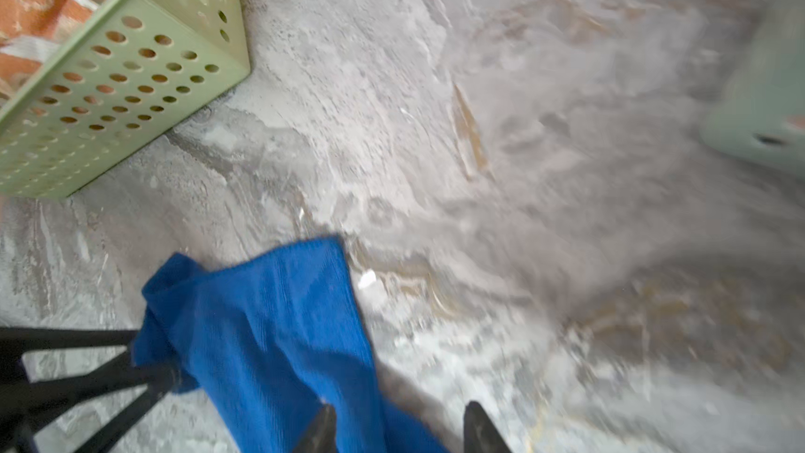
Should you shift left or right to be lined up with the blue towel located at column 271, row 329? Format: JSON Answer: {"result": "left"}
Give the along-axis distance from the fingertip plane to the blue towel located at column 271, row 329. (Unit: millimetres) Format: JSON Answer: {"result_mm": 94}
